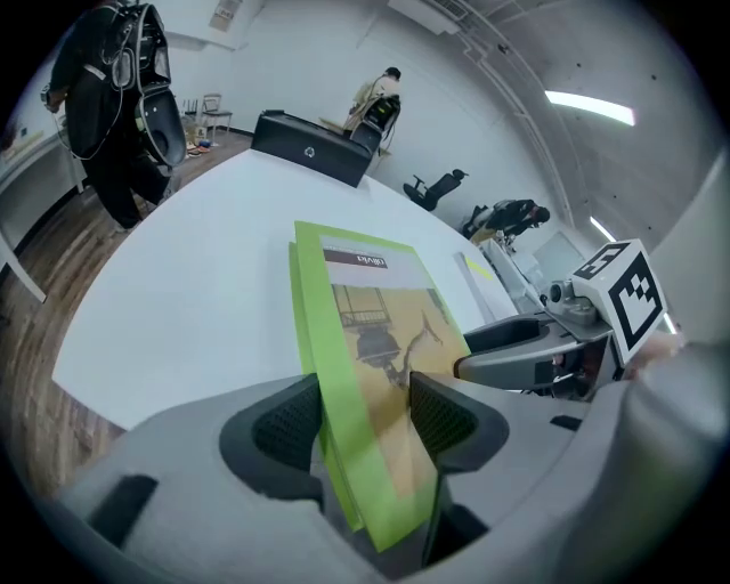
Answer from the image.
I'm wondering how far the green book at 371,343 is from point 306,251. Approximately 73 millimeters
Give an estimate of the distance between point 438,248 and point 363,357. Approximately 371 millimeters
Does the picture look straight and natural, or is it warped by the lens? Warped, with a strong fisheye effect.
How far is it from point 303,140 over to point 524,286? Approximately 2019 millimeters
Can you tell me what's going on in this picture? A gripper holds a green-bordered booklet or folder over a white table, with a second gripper alongside and people wearing backpack-like gear in the room behind.
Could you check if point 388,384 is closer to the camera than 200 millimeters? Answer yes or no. Yes
